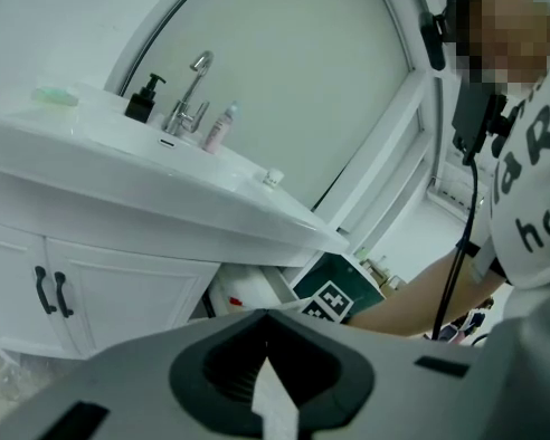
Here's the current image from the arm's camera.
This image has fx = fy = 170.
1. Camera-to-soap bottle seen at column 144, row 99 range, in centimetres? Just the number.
33.3
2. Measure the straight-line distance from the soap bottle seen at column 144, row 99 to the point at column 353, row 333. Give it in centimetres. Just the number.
61.0
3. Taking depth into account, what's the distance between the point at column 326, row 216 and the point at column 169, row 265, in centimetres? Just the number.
142.6
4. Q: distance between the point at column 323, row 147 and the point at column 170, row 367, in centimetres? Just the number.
135.1
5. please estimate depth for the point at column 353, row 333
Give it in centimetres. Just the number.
7.2
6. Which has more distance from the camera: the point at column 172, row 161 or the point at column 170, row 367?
point at column 172, row 161
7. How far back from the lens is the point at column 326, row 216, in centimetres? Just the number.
150.9
